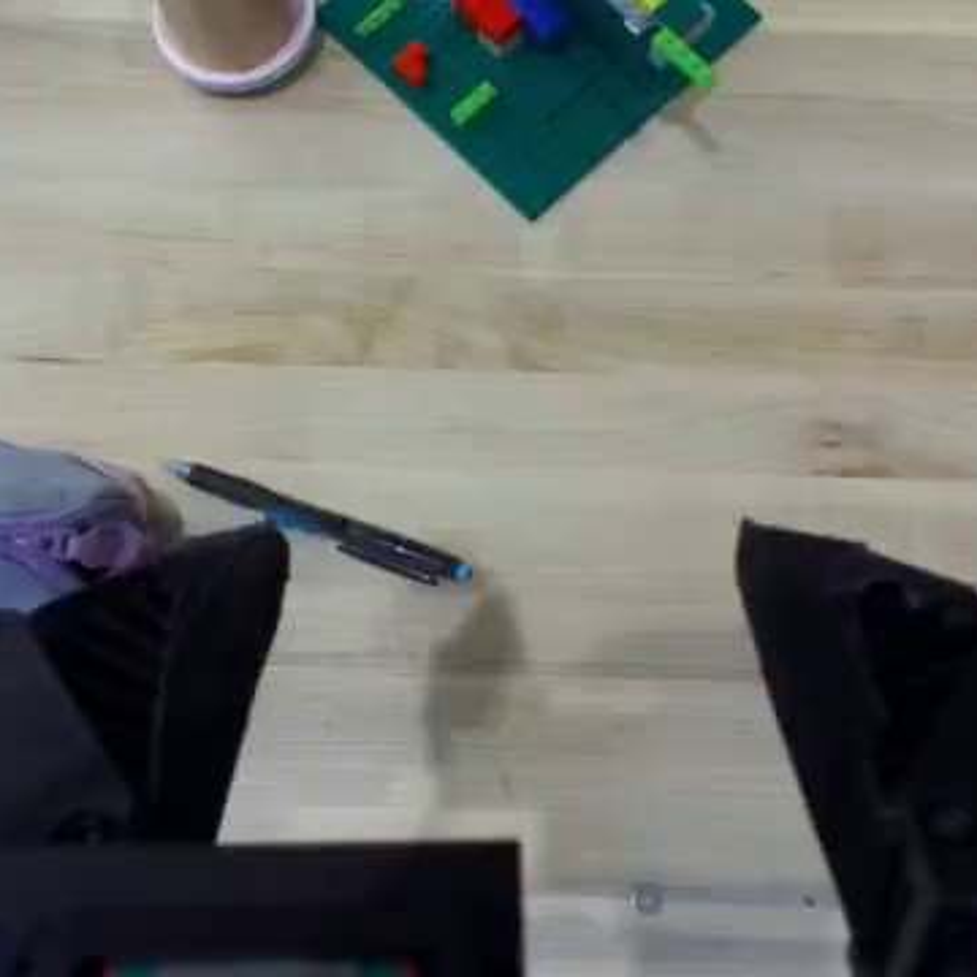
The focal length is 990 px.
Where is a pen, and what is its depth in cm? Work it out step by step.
Position in the image: (381, 546)
Endpoints: (171, 473), (468, 579)
Size in the image = √((468 − 171)² + (579 − 473)²) = 315 px
Actual size ≈ 14.2 cm
Distance from the camera = focal length × actual size ÷ size in the image = 990 × 14.2 ÷ 315 = 44.6 cm
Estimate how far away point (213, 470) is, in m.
0.44
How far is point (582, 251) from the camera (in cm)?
47.0
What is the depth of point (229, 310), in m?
0.47
